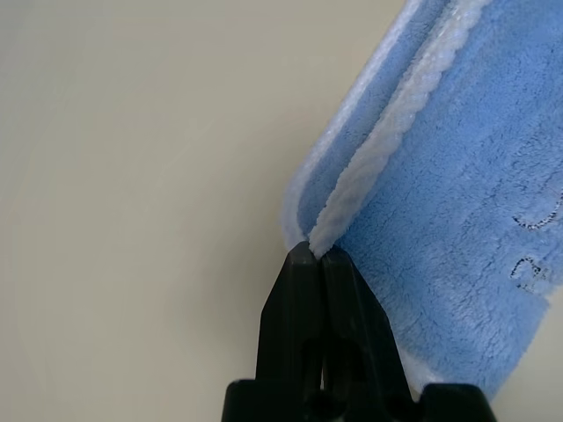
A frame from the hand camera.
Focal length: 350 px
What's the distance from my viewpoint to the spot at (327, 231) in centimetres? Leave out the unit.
10.9
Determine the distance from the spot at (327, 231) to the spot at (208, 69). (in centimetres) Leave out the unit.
13.9
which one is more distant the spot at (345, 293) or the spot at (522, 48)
spot at (522, 48)
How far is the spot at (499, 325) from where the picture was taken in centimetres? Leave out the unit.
11.8
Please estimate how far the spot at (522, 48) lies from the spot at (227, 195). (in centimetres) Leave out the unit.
14.0
